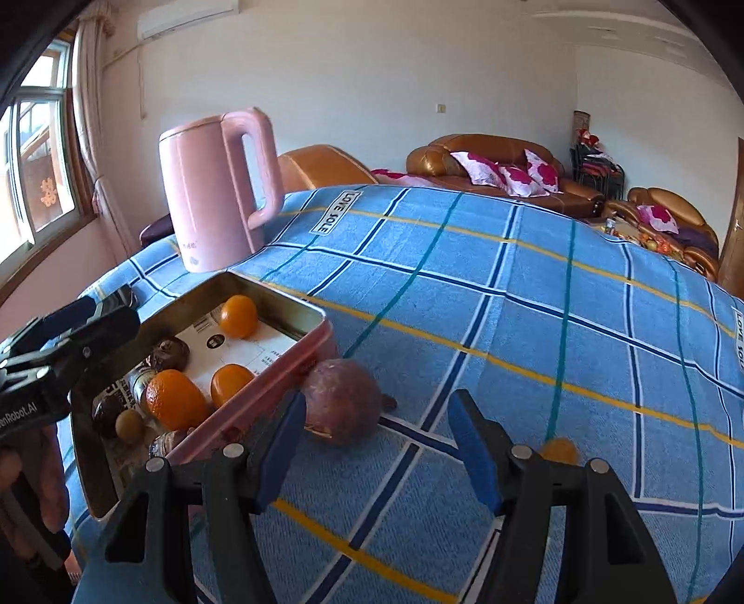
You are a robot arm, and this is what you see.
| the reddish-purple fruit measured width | 4.5 cm |
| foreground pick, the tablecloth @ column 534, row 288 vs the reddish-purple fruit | the reddish-purple fruit |
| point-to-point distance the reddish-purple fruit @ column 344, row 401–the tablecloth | 21.2 cm |
